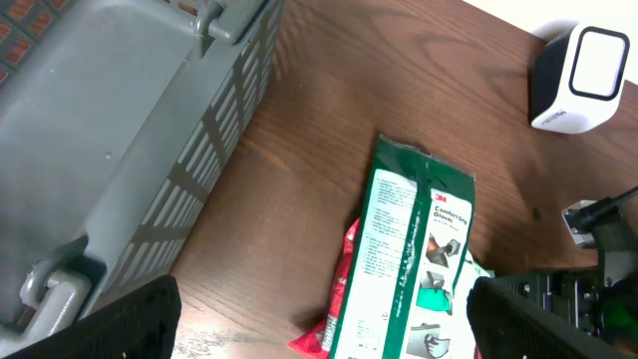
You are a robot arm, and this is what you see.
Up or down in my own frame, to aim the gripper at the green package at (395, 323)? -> Down.
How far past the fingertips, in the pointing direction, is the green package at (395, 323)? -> 16.2 centimetres.
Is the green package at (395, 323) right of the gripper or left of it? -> Right.
